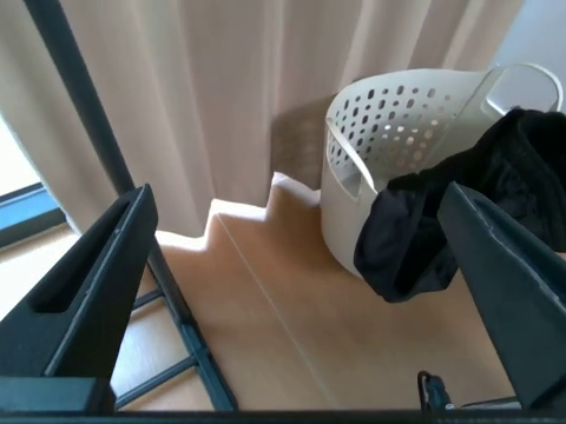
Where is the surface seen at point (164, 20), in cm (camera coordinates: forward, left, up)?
(52.5, 16.4, 26.5)

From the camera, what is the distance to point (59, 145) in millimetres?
548

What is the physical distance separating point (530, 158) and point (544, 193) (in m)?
0.062

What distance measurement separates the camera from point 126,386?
72.2 centimetres

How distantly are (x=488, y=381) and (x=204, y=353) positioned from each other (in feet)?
1.862

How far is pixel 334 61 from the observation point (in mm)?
722

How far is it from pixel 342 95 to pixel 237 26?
27.2 cm

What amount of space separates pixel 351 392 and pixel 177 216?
1.657ft

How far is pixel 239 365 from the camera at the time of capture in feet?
2.517

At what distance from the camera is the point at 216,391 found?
27.74 inches

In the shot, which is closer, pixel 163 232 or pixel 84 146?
pixel 84 146

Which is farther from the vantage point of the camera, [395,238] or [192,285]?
[192,285]

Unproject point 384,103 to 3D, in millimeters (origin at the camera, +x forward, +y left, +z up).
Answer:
(863, -226, 244)

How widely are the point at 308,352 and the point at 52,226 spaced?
66.8 centimetres

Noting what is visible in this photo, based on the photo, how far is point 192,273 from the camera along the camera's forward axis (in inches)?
34.66

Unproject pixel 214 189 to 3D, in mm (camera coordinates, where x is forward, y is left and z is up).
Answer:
(925, 167, 56)

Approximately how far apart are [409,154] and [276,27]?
49.1cm

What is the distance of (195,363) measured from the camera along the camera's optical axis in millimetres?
742

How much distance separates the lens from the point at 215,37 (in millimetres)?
599

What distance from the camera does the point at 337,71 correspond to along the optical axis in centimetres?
73.2
